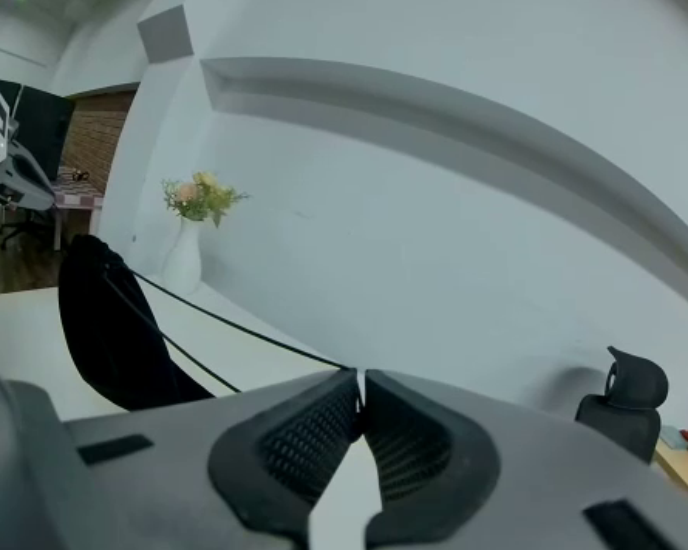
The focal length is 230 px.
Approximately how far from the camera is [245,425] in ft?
0.206

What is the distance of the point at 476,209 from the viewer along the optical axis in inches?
23.07

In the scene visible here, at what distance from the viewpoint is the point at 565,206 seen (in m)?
0.504

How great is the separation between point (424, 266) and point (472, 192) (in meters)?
0.258

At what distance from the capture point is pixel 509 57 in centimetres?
36.0

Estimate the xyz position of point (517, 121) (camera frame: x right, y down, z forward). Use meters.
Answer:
(0.428, -0.378, 0.418)

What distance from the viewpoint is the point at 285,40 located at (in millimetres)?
502

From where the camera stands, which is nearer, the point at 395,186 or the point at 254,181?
the point at 395,186

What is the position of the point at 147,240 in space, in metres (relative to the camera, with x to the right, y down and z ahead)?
(-0.808, -0.125, 0.812)

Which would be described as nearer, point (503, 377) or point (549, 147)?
point (549, 147)

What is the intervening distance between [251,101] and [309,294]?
2.497ft

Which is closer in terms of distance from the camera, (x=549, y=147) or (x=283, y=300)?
(x=549, y=147)

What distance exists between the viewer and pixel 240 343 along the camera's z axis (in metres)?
0.495

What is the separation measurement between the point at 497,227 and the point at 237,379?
72.9cm

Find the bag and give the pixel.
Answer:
(110, 337)

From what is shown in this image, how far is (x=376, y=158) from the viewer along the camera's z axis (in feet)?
2.107

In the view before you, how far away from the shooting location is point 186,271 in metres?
0.533

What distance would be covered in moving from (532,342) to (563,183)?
0.502 meters

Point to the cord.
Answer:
(245, 329)
